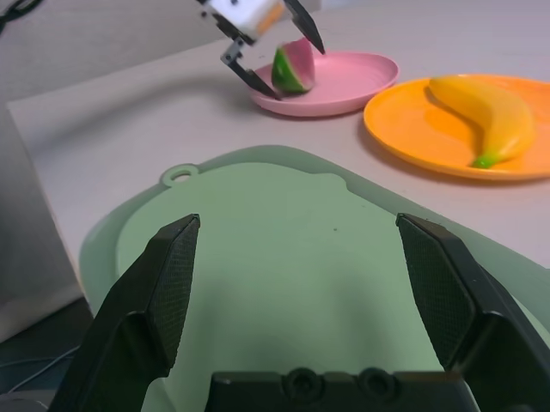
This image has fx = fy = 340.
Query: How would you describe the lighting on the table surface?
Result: The table surface is lit by soft, diffuse light with gentle shadows.
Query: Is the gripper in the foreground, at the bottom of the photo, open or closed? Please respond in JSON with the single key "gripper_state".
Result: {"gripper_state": "open"}
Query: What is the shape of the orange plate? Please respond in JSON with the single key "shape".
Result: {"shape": "round"}
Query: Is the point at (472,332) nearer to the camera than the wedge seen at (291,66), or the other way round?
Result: the point at (472,332)
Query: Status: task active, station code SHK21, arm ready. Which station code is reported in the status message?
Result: The reported station code is SHK21.
